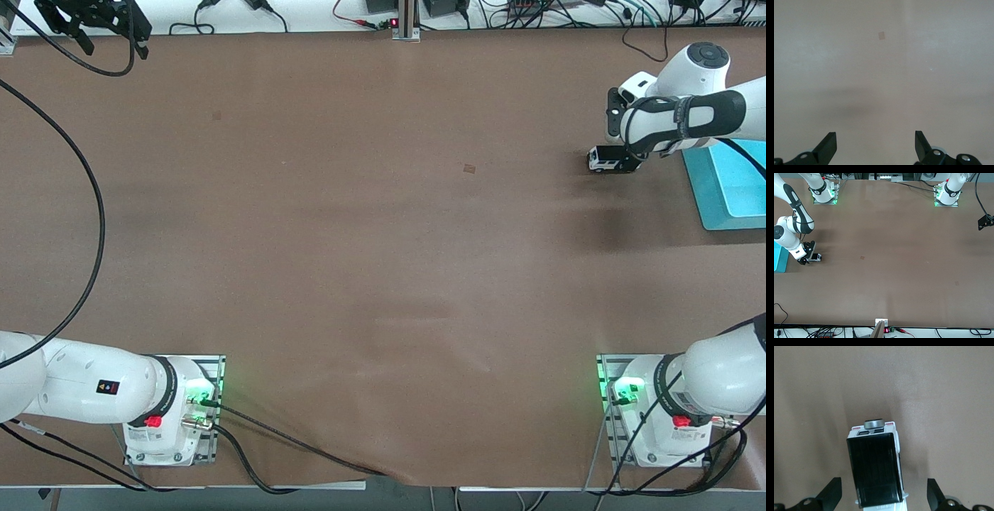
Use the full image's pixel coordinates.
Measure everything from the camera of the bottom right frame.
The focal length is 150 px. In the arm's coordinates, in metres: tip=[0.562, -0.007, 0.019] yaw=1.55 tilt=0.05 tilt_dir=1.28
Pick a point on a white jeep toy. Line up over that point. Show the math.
White jeep toy: pixel (873, 466)
Spot straight below the gripper: (885, 482)
Error right in the image ≈ -0.010 m
Error up in the image ≈ 0.033 m
Image right, in the arm's axes = (cos(yaw), sin(yaw)) = (cos(1.55), sin(1.55)) = (0.021, 1.000)
Image up, in the arm's axes = (-sin(yaw), cos(yaw)) = (-1.000, 0.021)
Move = error right × image right + error up × image up = -0.010 × (0.021, 1.000) + 0.033 × (-1.000, 0.021) = (-0.033, -0.009) m
Goal = tip + move = (0.562, -0.007) + (-0.033, -0.009) = (0.529, -0.016) m
Distance to move = √((-0.033)² + (-0.009)²) = 0.034 m
Lined up before moving (within 0.02 m)? 0.034 ≥ 0.02, so no
